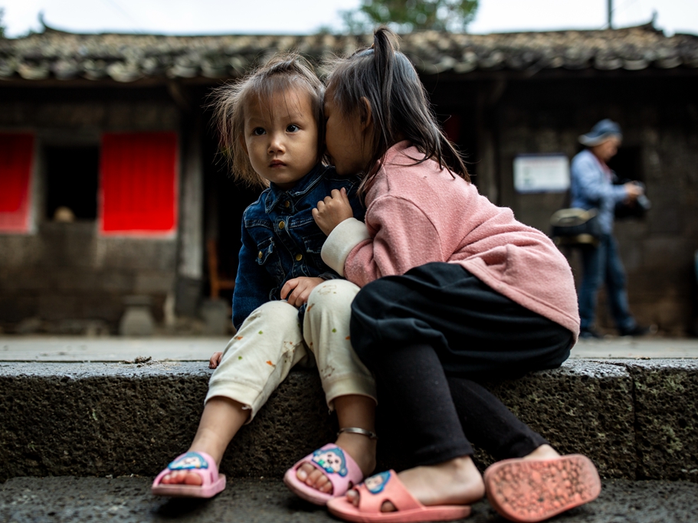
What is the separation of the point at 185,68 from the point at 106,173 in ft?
5.36

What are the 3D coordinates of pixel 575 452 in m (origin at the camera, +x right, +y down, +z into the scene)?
(0.58, 0.49, 1.40)

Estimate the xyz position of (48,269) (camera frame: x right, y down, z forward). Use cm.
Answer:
(-328, 9, 590)

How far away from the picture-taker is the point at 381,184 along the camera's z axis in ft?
4.42

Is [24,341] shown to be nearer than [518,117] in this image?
Yes

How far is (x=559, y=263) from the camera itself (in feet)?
4.35

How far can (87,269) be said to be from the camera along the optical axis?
5938 mm

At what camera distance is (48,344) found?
3946 millimetres

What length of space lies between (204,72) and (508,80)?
3054 millimetres

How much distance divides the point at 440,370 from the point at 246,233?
2.69 feet

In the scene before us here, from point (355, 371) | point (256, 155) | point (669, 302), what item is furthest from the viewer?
point (669, 302)

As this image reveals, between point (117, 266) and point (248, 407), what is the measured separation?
17.1 ft

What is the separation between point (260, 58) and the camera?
5946 millimetres

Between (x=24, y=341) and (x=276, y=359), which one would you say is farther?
(x=24, y=341)

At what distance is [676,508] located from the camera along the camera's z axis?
122 centimetres

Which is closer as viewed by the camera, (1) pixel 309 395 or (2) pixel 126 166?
(1) pixel 309 395

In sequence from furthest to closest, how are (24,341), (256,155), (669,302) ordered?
(669,302) → (24,341) → (256,155)

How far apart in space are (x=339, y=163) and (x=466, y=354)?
65 centimetres

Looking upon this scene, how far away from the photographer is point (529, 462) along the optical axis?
3.62 ft

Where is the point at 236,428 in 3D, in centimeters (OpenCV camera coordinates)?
(-27, 39, 128)

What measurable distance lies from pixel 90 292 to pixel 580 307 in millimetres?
4949

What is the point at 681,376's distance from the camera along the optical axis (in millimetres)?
1427

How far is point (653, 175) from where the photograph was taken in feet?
19.9
